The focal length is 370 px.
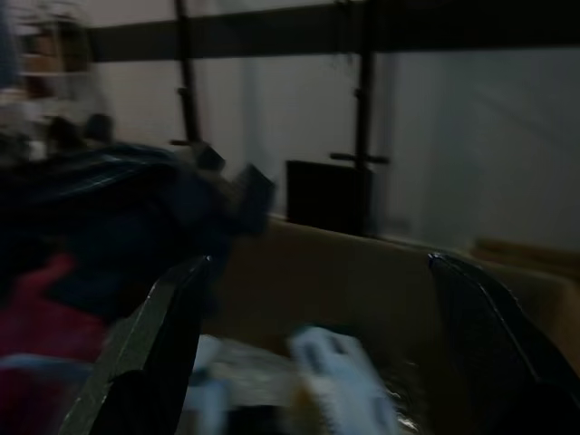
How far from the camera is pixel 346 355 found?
0.259m

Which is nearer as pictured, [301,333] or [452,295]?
[452,295]

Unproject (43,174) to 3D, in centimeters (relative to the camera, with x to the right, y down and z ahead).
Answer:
(-9.7, -1.5, 14.9)

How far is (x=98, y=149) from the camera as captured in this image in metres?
0.160

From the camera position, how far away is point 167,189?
0.525 feet

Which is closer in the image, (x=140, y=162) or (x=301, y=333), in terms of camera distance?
(x=140, y=162)

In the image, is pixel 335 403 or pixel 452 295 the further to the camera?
pixel 335 403

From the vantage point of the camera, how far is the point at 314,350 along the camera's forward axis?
10.11 inches

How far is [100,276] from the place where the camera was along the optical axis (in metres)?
0.161

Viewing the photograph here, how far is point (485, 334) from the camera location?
3.08 inches

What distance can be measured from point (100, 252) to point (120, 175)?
0.111 ft

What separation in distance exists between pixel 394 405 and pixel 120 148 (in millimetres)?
232

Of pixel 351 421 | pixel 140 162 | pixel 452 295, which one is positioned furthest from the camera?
pixel 351 421

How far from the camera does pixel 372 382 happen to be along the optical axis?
248 mm

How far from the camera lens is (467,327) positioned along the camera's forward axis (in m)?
0.084

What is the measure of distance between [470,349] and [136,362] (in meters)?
0.070

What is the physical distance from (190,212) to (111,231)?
0.033m

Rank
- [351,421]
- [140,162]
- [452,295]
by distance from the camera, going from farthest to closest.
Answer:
1. [351,421]
2. [140,162]
3. [452,295]

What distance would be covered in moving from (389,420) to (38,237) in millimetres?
223

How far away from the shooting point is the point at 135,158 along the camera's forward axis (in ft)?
0.516

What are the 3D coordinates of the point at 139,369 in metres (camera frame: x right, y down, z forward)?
(-0.026, 0.028, 0.067)

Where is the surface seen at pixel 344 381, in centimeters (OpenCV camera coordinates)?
(4.0, 11.3, 24.2)

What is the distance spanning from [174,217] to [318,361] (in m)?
0.152
